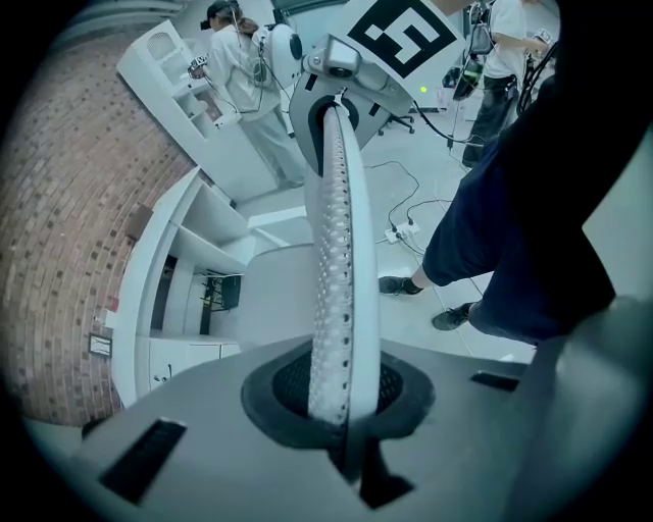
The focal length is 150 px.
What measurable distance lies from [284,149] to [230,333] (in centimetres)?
152.7

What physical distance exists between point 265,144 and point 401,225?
123.7cm

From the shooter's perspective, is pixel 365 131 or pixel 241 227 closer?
pixel 365 131

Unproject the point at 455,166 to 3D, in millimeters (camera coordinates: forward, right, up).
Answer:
(1044, 1158, 837)

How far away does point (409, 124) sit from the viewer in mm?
1351

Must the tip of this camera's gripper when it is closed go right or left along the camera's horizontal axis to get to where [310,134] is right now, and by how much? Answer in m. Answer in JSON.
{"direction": "left", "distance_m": 0.027}

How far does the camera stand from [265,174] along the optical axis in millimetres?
1299

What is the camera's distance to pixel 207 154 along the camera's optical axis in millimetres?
993

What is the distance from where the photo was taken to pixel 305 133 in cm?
13.2

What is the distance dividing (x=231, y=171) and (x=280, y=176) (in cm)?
48.5

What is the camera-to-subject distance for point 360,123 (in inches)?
4.84

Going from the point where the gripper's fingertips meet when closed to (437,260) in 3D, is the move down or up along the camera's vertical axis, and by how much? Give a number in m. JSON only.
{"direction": "up", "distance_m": 0.046}

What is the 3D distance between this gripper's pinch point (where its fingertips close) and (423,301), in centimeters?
82.9

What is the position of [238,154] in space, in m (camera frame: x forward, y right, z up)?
(1.067, -0.780, 0.895)

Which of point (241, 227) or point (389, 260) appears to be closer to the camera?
point (389, 260)

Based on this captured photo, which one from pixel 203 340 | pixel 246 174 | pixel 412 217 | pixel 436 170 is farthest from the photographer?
pixel 246 174

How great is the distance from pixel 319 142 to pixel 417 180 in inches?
50.05

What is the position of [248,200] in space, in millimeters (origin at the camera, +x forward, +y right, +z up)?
(1531, -886, 639)

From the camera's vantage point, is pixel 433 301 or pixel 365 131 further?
pixel 433 301

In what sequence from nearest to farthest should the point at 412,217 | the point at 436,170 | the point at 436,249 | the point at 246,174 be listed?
1. the point at 436,249
2. the point at 412,217
3. the point at 436,170
4. the point at 246,174

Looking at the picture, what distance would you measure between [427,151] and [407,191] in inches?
26.96

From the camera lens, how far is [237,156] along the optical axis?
108.3cm

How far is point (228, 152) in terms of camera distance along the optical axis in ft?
3.378

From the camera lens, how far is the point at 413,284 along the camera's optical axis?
2.214 ft

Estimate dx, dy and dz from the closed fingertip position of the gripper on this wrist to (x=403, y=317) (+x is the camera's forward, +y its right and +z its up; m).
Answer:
(0.627, 0.387, -0.262)

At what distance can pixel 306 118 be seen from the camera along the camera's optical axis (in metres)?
0.119

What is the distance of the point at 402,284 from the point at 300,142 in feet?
2.511
